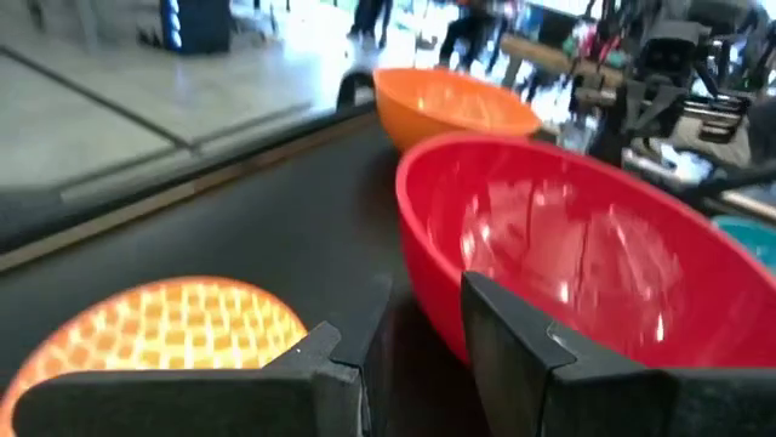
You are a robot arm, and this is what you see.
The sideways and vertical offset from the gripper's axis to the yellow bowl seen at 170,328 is 5.2 inches to the left and 2.8 inches down.
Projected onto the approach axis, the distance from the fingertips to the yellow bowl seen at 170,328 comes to 3.3 inches.
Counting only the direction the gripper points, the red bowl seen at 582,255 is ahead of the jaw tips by 8.0 inches.
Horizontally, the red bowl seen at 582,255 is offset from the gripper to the right.
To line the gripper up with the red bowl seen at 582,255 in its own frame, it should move 5.9 inches to the right and 3.2 inches down.
